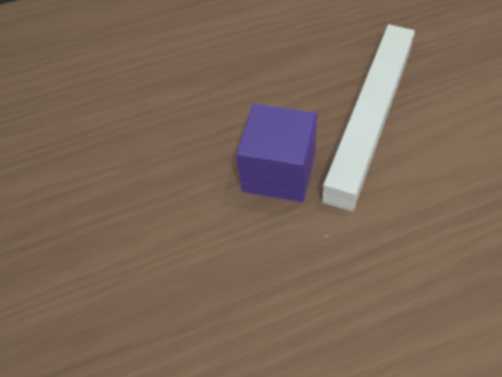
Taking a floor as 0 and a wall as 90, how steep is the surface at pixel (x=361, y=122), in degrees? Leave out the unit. 0
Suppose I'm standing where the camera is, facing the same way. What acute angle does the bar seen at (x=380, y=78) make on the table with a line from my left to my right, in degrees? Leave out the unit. 68
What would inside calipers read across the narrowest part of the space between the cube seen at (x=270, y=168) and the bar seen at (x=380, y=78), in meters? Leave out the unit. 0.01
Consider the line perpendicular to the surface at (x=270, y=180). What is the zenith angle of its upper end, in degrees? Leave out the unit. 90
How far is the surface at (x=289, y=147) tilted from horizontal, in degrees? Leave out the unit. 0
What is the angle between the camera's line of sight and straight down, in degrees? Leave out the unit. 35
